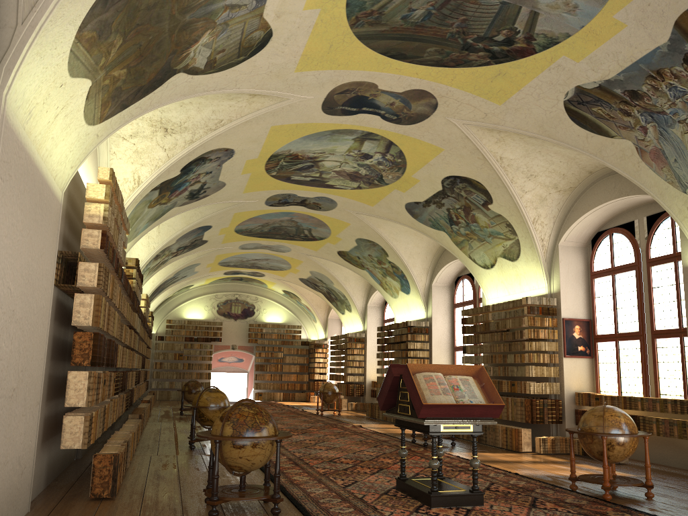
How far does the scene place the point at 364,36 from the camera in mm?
10033

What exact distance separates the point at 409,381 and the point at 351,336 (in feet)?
71.5

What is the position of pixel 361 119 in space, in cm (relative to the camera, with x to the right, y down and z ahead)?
(40, -341, 1354)

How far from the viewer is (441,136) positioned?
13.8m

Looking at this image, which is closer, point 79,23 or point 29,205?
point 79,23

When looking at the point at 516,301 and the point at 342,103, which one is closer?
the point at 342,103

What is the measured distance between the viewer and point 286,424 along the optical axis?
2042 centimetres

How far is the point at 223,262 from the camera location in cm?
3076

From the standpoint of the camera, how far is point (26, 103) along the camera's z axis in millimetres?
5860

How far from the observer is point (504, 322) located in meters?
16.1

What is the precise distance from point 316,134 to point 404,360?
438 inches

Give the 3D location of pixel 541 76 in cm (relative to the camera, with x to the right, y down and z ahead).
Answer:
(357, -350, 1076)

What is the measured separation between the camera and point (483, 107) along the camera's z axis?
482 inches

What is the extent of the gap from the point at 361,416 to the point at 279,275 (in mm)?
11311

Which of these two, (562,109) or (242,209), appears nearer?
(562,109)

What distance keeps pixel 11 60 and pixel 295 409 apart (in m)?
24.7

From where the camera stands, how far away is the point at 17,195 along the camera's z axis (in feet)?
19.6

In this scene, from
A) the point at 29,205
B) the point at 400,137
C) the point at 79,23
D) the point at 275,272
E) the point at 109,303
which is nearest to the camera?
the point at 79,23

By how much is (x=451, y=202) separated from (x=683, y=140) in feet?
23.3

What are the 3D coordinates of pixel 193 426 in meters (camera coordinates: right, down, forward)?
(-3.48, 3.64, 13.81)

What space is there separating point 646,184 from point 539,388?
5.65m

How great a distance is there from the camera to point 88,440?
27.7 ft

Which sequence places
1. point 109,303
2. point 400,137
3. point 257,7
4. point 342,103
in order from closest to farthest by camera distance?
point 257,7, point 109,303, point 342,103, point 400,137
